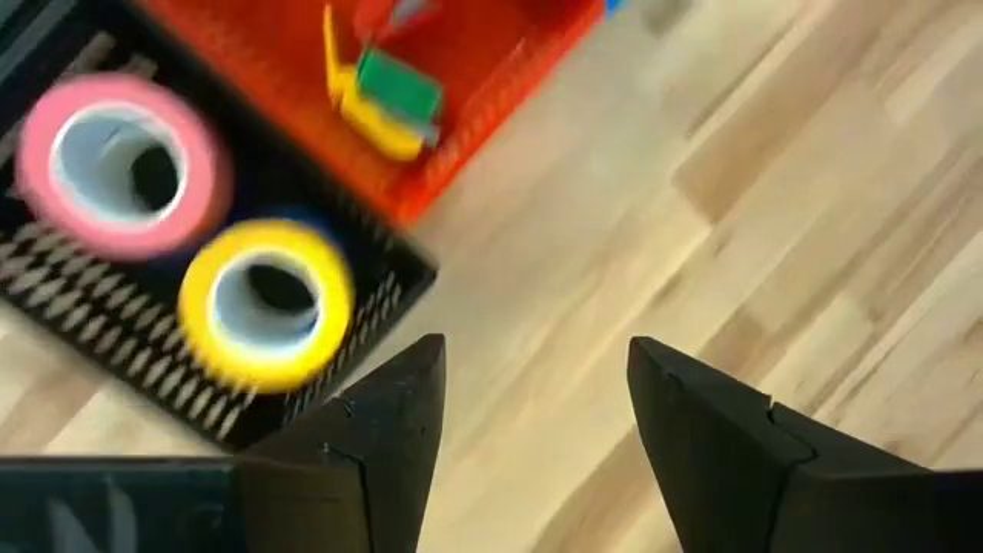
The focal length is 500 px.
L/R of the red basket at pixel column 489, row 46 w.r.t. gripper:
left
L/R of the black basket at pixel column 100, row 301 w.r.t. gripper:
left
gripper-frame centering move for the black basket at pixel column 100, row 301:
left 17 cm, down 2 cm
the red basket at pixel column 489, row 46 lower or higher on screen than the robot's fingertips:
higher
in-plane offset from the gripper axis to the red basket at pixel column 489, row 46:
left 1 cm, up 8 cm
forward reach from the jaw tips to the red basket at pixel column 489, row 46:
16 cm
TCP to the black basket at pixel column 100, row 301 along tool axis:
9 cm
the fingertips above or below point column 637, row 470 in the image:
above
